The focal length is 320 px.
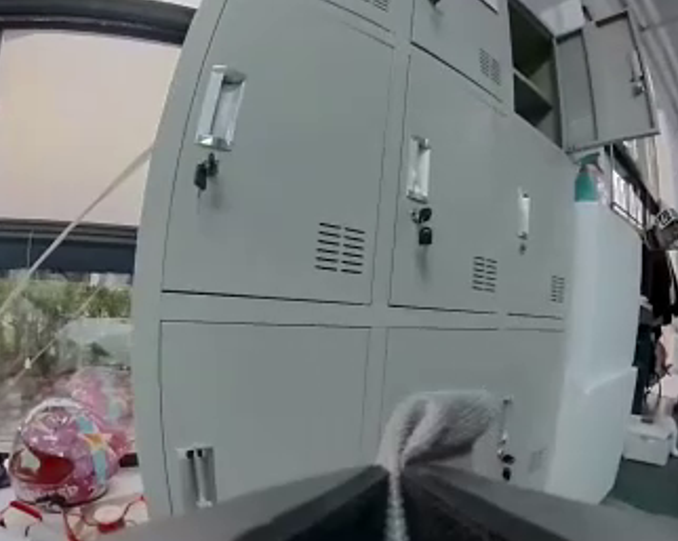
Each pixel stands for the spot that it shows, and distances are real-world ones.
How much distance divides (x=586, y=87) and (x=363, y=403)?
0.97m

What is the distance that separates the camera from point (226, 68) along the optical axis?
1.167ft

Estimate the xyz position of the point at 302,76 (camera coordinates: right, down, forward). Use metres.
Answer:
(-0.053, -0.254, 0.396)

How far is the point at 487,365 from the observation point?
53.3 cm

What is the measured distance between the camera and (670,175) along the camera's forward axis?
3.15 m

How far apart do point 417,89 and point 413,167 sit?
0.455 feet

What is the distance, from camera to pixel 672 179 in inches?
123.25

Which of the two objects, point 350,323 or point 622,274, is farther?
point 622,274

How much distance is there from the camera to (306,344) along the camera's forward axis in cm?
38.7

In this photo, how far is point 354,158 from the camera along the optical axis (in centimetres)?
42.6

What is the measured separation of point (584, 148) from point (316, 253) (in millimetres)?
773

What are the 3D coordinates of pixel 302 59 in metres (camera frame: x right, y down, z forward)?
(-0.055, -0.280, 0.396)

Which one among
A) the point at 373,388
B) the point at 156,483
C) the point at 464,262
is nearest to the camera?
the point at 156,483

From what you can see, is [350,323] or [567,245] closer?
[350,323]

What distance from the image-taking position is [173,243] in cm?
33.0

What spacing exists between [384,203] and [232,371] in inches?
11.65

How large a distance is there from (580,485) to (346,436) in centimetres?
85.2

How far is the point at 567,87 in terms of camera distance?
28.03 inches

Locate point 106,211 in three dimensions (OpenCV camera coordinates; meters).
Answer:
(-0.695, -0.190, 0.874)

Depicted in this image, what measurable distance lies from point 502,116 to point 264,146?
0.49 m

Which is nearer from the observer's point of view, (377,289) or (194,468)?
(194,468)

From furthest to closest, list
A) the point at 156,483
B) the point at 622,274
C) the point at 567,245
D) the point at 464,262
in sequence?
the point at 622,274, the point at 567,245, the point at 464,262, the point at 156,483

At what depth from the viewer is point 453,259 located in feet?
1.64
